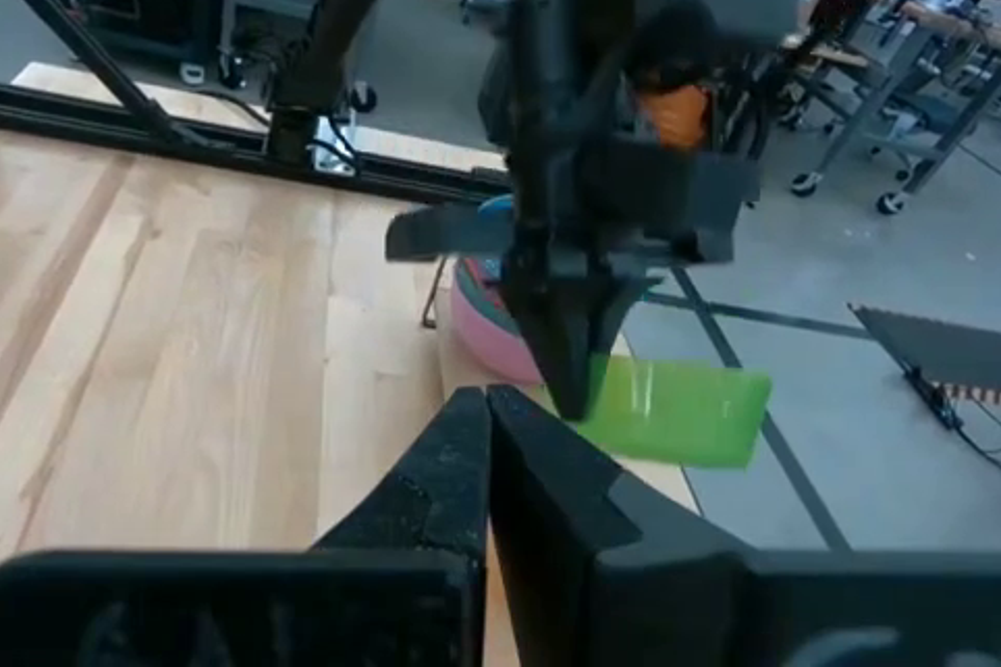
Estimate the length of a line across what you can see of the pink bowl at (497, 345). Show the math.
Real span ≈ 9.4 cm
Opposite edges: (451, 309), (538, 383)
Span in pixels = sqrt((538 - 451)^2 + (383 - 309)^2) = 114 px
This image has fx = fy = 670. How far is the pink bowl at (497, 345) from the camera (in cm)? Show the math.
Depth = focal length * real span / span in pixels = 670 * 9.4 / 114 = 55.2 cm
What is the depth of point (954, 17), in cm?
297.8
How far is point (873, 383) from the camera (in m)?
2.318
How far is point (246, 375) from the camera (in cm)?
57.4
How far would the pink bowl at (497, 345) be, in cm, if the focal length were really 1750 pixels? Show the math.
Depth = focal length * real span / span in pixels = 1750 * 9.4 / 114 = 144.3 cm
